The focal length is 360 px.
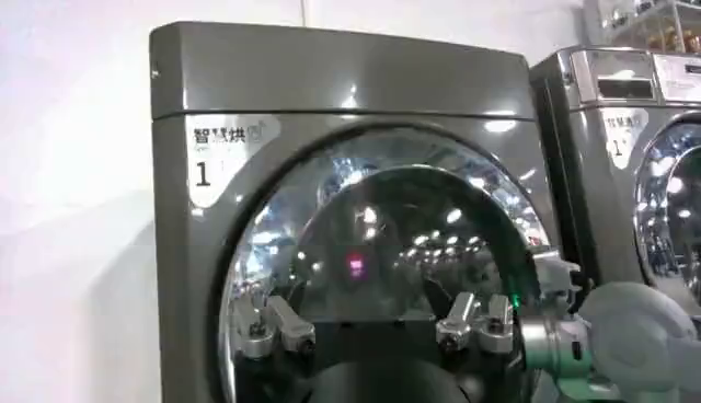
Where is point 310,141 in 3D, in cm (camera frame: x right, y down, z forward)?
(-5.8, -9.1, 51.1)

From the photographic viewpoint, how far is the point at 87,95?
1164 millimetres

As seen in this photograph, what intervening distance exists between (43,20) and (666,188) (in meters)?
1.80

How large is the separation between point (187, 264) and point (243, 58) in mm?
288

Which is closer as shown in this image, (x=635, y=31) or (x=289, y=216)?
(x=289, y=216)

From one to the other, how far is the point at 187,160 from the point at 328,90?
0.22 metres

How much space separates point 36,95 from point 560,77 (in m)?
1.46

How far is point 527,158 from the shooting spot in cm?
64.5

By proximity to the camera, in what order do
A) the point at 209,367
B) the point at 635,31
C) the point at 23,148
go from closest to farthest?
the point at 209,367 < the point at 23,148 < the point at 635,31

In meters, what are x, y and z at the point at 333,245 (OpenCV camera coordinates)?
(-0.026, 0.058, 0.527)

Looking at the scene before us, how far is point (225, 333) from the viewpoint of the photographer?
1.480ft

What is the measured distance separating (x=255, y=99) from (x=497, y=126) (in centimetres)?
41.0

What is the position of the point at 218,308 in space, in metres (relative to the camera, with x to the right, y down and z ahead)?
(-0.168, 0.129, 0.455)

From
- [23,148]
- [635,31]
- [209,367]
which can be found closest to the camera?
[209,367]

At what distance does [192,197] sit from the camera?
463 millimetres

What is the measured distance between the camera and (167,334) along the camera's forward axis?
17.82 inches

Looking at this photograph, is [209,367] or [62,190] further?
[62,190]

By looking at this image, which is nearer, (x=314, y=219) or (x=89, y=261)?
(x=314, y=219)

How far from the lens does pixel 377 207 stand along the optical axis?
55.7 cm

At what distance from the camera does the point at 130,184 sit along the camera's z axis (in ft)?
3.81

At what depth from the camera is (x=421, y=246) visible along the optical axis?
575mm

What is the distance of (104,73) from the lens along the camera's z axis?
1193 millimetres

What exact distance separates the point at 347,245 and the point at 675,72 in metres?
0.85
